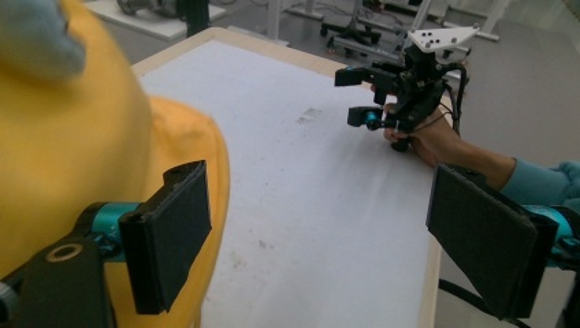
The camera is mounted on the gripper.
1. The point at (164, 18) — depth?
2.232 metres
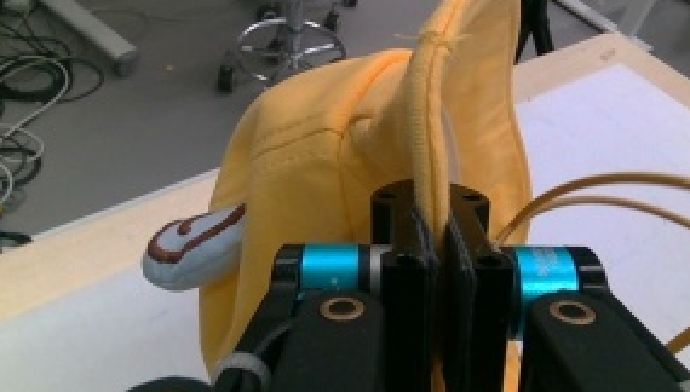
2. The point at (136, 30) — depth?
1.680 metres
